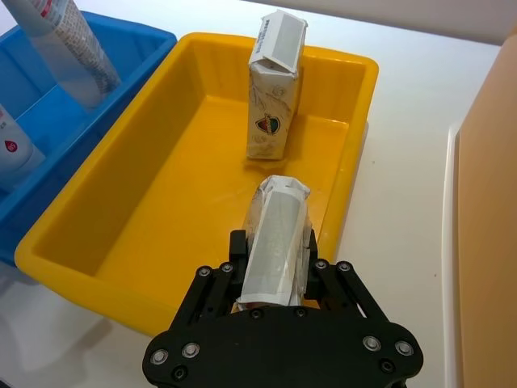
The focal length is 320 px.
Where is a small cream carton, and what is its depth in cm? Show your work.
Position in the image: (279, 44)
Edge pixels: (249, 82), (298, 88)
Size in pixels = sqrt((298 - 249)^2 + (88 - 82)^2) = 49 px
Actual size: about 3.5 cm
Distance = focal length * actual size / size in pixels = 320 * 3.5 / 49 = 22.9 cm
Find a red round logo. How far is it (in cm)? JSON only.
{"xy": [11, 145], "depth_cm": 25.9}
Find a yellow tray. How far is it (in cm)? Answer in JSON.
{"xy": [148, 212], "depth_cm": 27.0}
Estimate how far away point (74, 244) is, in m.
0.221
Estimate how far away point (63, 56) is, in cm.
25.5
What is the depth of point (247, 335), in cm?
10.8
